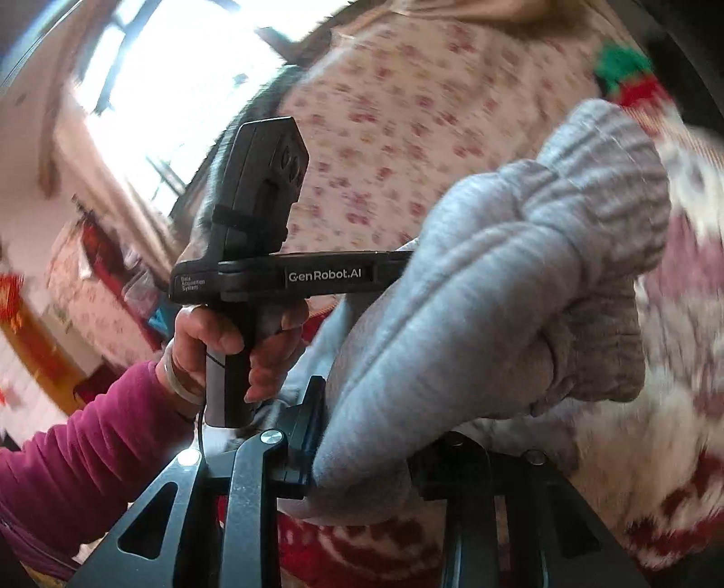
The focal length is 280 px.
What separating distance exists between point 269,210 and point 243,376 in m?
0.112

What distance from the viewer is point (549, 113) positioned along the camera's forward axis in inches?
11.63

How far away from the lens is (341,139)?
513 millimetres

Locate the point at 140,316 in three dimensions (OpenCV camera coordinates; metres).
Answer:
(-1.024, 0.022, 1.016)

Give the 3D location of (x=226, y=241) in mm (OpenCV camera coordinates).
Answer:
(-71, -38, 135)

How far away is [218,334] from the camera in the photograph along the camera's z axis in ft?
0.482

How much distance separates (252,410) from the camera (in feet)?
0.623

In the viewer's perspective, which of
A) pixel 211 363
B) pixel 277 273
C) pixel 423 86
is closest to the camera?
pixel 277 273

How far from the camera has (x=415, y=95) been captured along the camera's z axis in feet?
1.348

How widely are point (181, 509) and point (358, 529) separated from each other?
21.8 centimetres

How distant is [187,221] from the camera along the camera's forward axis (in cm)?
120.8

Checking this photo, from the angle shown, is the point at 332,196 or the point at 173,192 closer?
the point at 332,196

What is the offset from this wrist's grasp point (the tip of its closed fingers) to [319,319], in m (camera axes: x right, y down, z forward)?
(-0.092, -0.019, 0.522)

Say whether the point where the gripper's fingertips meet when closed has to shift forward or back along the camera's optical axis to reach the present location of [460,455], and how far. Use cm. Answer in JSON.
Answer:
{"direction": "back", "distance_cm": 6.0}

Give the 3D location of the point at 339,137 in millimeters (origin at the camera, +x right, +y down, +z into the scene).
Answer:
(-40, -374, 512)

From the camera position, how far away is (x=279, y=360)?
0.174 meters

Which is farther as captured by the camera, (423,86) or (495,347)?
(423,86)

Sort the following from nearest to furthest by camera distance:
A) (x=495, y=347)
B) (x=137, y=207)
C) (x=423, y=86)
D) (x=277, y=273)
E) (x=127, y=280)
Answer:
(x=495, y=347) → (x=277, y=273) → (x=423, y=86) → (x=137, y=207) → (x=127, y=280)

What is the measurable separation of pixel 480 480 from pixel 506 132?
52.0 centimetres

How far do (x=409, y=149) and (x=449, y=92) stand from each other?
0.150 meters

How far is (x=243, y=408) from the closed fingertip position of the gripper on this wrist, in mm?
107

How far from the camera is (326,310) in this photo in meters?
0.644

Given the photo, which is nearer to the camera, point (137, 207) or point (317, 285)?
point (317, 285)

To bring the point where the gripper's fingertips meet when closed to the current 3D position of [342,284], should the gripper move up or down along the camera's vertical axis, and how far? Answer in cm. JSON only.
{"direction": "up", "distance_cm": 4.9}

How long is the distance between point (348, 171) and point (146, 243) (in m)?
1.061

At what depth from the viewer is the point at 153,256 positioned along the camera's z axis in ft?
3.337

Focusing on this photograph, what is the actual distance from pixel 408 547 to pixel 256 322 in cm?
21.0
